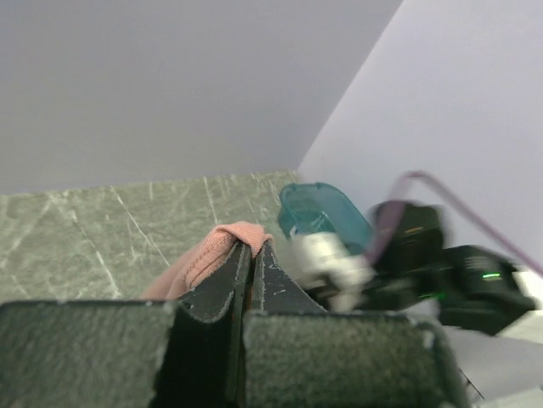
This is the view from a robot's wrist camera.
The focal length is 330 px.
<question>Determine whether the point at (104, 93) is positioned farther from the camera than the pink hem at (222, 245).</question>
<answer>yes</answer>
<question>Which is nearer in depth, the point at (53, 317) or the tub at (322, 212)?</question>
<answer>the point at (53, 317)</answer>
<question>From this vantage point, how far off is the point at (469, 63) in centimetres? A rough figure will do.</question>
<answer>71 centimeters</answer>
<question>Which one is more in the foreground, the point at (306, 203) or the point at (64, 139)?</question>
<answer>the point at (64, 139)</answer>
<question>Please tell me whether the point at (19, 168) or the point at (411, 304) is farther from the camera.</question>
<answer>the point at (19, 168)</answer>
<question>How far would I have to move to get from the pink hem at (222, 245) to the tub at (322, 212) in a straight line in centimetres? A rough figure will do.</question>
<answer>91 centimeters</answer>
<question>How far do you reckon the point at (306, 203) is from the point at (104, 93) in centimetres? A rough figure will do.</question>
<answer>62 centimeters</answer>
